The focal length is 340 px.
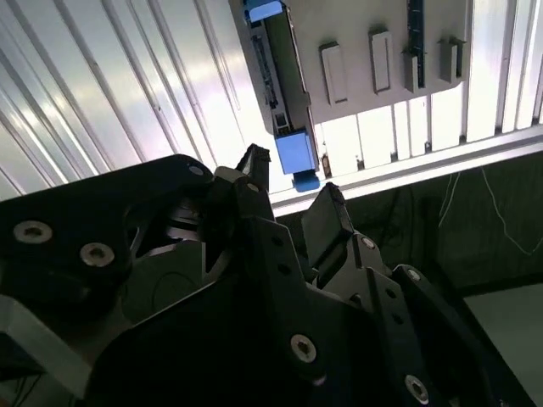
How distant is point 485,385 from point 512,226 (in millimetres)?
1837

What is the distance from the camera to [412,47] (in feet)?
1.02

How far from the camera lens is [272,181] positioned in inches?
16.03

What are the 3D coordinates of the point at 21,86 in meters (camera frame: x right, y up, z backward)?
(-0.249, 0.114, -0.333)

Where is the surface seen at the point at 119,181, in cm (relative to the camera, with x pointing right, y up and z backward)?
(-4.0, 0.5, -9.0)

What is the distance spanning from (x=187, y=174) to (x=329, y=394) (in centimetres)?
7.3

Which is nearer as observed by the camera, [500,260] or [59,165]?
[59,165]

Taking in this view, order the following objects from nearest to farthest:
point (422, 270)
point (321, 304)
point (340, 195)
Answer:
point (321, 304)
point (340, 195)
point (422, 270)

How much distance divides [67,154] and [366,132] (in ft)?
1.10

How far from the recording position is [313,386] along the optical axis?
0.199 feet

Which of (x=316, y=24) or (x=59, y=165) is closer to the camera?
(x=316, y=24)

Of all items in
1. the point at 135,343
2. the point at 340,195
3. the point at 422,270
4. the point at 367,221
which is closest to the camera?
the point at 135,343

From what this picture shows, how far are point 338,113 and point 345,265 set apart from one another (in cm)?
26.9

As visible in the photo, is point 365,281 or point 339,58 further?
point 339,58

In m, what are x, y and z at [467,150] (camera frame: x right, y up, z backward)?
(0.232, 0.060, -0.393)

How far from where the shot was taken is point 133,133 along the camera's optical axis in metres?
0.37

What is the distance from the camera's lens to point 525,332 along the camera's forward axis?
5.373 ft

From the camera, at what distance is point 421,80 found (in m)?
0.31

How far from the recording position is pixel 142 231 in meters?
0.09

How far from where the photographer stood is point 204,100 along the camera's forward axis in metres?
0.35

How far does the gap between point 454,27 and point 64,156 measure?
0.43 m

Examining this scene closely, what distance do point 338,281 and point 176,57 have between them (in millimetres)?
295

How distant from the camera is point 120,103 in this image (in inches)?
13.65
